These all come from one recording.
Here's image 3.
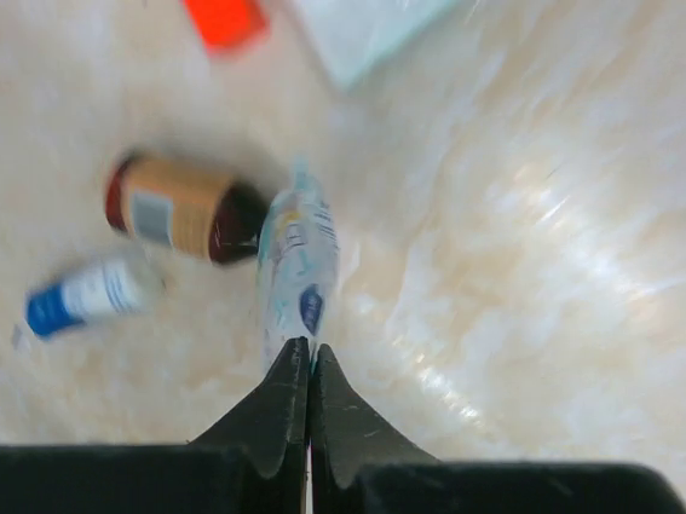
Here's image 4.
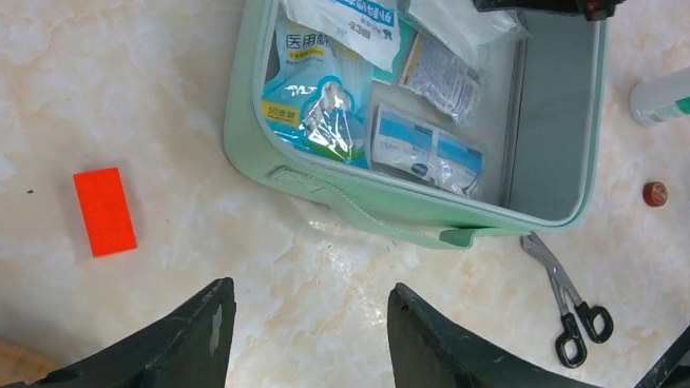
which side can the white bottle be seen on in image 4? right
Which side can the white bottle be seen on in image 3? left
